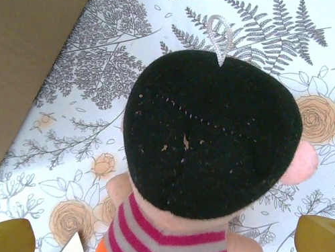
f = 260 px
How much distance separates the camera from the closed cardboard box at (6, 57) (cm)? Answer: That's 17.5 cm.
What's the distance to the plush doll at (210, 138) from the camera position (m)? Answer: Roughly 0.123 m.
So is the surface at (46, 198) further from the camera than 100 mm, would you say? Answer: Yes.
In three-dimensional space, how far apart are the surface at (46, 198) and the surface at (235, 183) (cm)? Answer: 17.1 cm
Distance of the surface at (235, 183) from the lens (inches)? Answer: Around 4.9 in.
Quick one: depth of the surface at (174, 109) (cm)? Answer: It's 12.8 cm away.
